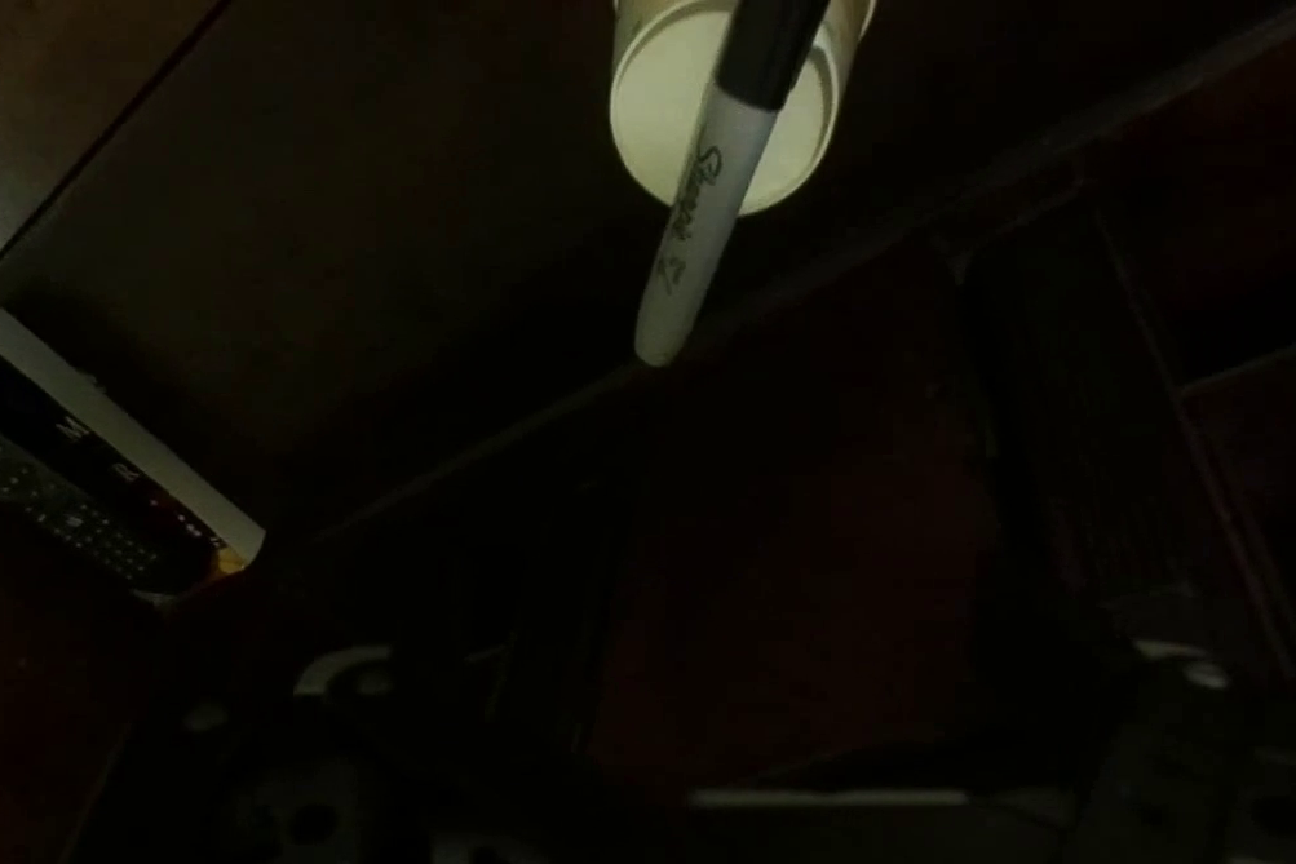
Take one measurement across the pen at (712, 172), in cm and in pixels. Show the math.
Real size ≈ 1.8 cm
Edges: (686, 161), (748, 187)
Size in pixels = √((748 - 686)² + (187 - 161)²) = 67 px
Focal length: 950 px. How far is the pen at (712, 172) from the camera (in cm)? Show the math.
Depth = focal length · real size / size in pixels = 950 · 1.8 / 67 = 25.5 cm
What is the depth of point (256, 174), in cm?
42.5
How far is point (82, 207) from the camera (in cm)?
45.8
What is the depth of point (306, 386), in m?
0.504
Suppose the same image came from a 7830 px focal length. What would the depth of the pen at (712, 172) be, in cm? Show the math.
Depth = focal length · real size / size in pixels = 7830 · 1.8 / 67 = 210.4 cm
